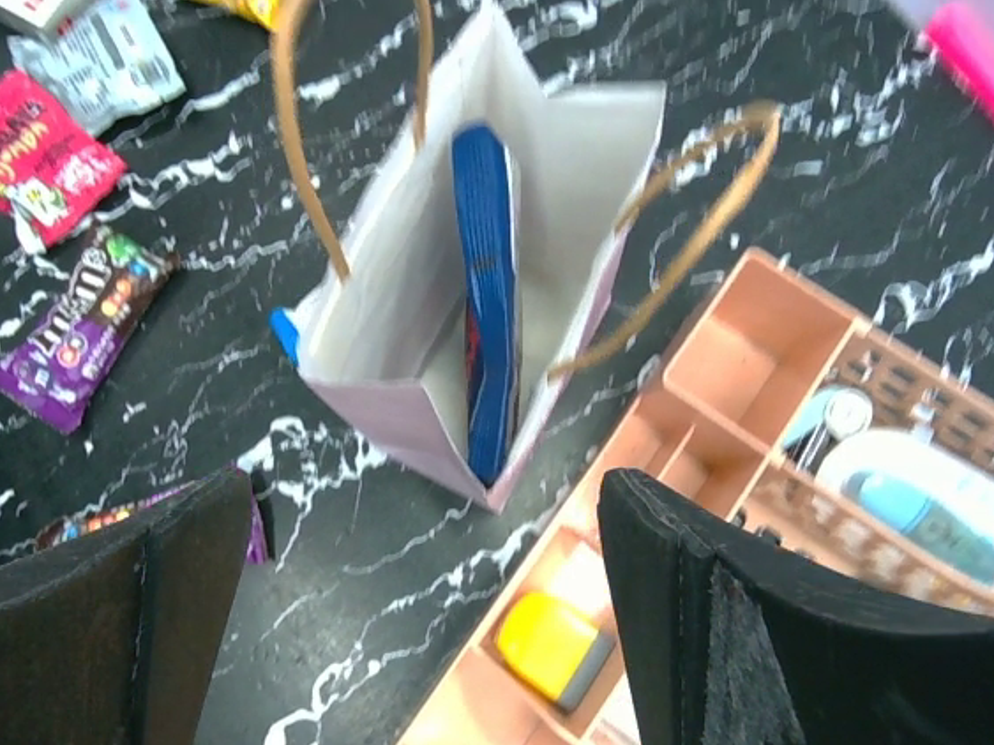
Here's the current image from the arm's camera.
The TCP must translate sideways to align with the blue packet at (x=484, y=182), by 18 millimetres right.
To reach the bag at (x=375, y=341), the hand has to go left.
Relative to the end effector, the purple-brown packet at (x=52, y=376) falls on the left.
